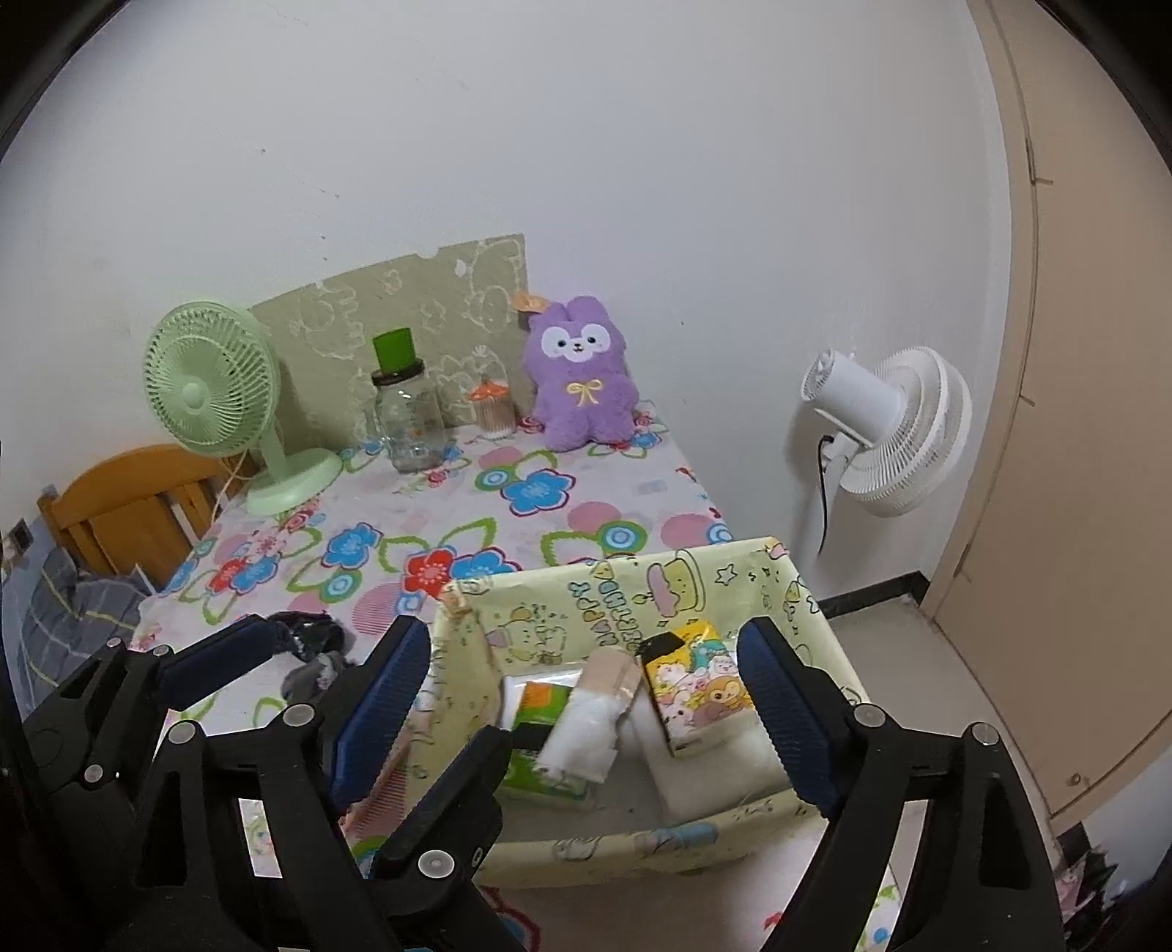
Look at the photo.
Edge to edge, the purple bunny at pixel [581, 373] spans 5.1 inches.
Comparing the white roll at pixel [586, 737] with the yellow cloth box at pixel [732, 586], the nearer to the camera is the white roll.
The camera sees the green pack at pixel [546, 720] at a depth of 9.2 inches.
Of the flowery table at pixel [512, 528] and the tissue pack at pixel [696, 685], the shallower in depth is the tissue pack.
